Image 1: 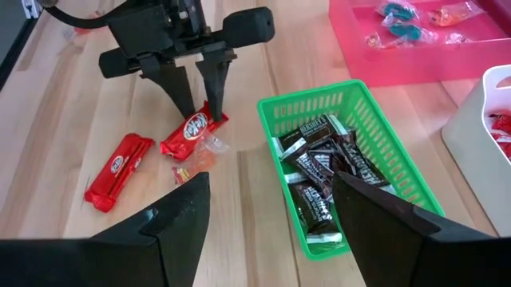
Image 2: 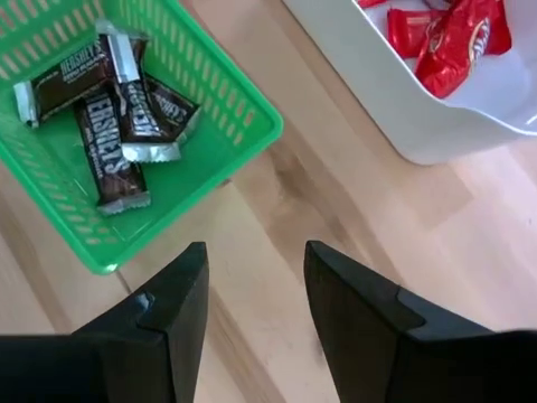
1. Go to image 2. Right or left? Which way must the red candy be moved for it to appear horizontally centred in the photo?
left
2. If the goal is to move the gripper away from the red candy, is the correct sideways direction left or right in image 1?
right
